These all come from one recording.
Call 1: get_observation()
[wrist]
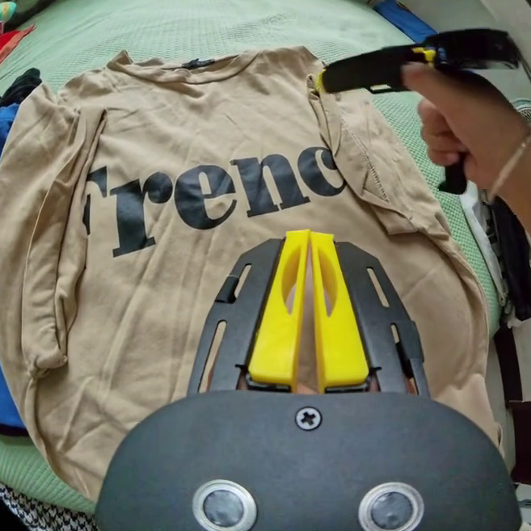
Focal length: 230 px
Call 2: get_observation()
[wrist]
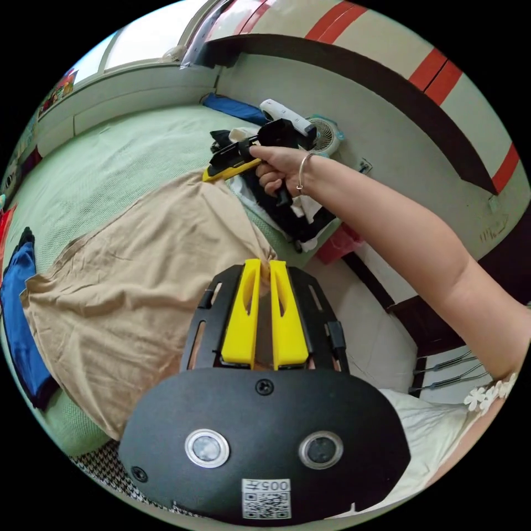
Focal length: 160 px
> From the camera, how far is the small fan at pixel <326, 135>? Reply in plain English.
It's about 731 millimetres away.
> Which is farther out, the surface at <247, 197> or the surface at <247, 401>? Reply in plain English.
The surface at <247, 197>, by depth.
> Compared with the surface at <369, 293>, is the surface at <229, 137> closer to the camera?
Yes
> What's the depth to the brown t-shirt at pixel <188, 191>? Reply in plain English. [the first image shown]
That's 213 millimetres.
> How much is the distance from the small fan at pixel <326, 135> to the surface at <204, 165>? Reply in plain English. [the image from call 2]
That's roughly 832 millimetres.
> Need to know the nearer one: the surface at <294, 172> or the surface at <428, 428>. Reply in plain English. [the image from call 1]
The surface at <428, 428>, it seems.
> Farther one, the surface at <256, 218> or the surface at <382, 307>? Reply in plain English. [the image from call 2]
I think the surface at <382, 307>.
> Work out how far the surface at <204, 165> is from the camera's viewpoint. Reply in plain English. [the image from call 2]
Roughly 420 millimetres from the viewpoint.
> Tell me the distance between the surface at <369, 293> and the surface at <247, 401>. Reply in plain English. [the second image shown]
About 1622 millimetres apart.
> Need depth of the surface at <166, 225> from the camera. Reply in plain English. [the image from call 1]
About 203 millimetres from the camera.
